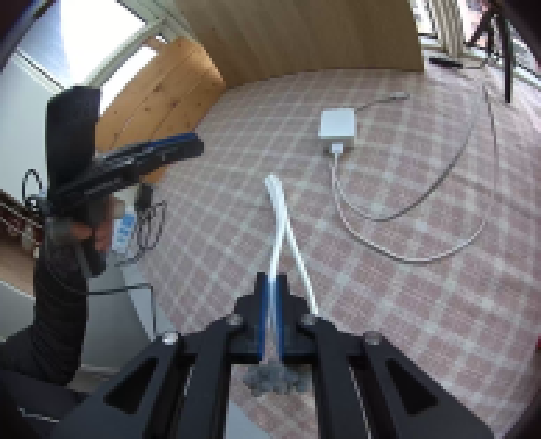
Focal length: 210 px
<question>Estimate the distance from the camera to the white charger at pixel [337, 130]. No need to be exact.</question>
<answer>That's 22 centimetres.</answer>
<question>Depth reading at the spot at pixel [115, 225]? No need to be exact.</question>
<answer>About 43 centimetres from the camera.</answer>
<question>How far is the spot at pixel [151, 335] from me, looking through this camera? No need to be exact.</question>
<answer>Depth: 29 centimetres.</answer>
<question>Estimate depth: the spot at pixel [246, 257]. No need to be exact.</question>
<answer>Its depth is about 25 centimetres.</answer>
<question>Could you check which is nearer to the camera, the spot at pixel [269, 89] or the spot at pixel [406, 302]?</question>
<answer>Looks like the spot at pixel [406, 302].</answer>
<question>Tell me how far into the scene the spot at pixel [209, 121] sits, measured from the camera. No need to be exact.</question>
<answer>Somewhere near 49 centimetres.</answer>
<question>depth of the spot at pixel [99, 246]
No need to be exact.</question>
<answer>17 centimetres, roughly.</answer>
